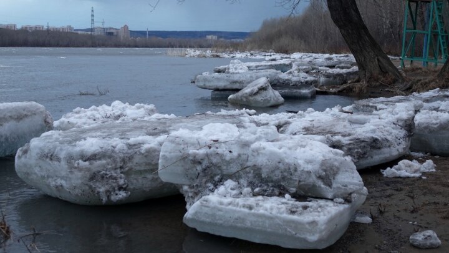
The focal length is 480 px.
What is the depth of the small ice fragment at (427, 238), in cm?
312.9
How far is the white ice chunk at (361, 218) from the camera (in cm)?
358.6
